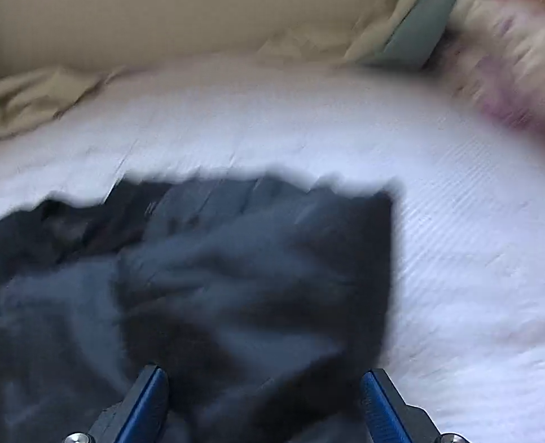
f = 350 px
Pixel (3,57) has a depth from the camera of 26.2 in.
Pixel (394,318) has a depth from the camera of 8.0 in.
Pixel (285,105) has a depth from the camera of 19.3 in.
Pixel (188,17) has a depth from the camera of 27.2 in.
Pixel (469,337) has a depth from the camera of 7.4 in.
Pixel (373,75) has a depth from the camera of 22.9 in.
